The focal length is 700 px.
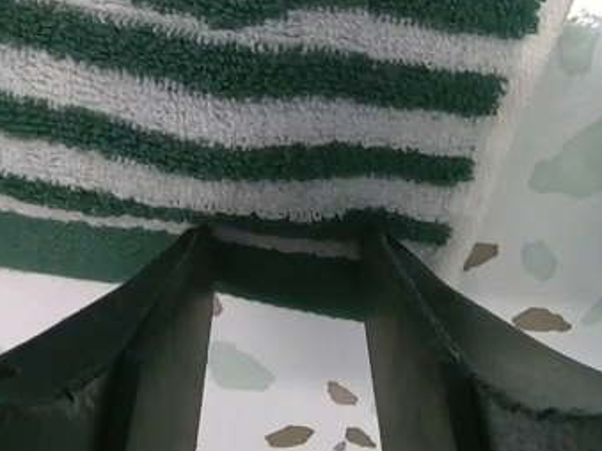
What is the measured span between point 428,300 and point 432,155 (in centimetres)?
4.1

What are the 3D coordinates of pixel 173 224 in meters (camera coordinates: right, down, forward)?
(-0.027, 0.000, 0.149)

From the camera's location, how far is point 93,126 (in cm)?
13.5

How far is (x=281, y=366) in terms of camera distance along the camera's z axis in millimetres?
181

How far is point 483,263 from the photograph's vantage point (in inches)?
6.14

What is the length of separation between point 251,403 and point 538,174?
9.7 centimetres

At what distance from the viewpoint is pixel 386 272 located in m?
0.118

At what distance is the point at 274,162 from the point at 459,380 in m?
0.074

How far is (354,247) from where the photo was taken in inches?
5.88

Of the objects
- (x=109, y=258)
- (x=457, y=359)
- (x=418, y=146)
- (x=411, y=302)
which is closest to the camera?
(x=457, y=359)

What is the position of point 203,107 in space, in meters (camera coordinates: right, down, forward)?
(-0.019, -0.022, 0.131)

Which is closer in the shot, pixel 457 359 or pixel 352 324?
pixel 457 359

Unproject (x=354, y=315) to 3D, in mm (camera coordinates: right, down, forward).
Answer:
(12, 20, 162)

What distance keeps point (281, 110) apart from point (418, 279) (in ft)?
0.136

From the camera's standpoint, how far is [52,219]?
15.1cm

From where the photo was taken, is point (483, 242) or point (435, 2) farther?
point (483, 242)

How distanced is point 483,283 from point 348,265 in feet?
0.104

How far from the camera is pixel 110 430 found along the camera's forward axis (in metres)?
0.069

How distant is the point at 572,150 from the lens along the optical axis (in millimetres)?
137

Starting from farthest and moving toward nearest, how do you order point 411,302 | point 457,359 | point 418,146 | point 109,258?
point 109,258, point 418,146, point 411,302, point 457,359

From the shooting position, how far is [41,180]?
0.144m

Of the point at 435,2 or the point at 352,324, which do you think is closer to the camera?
the point at 435,2

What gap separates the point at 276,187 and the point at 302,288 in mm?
28
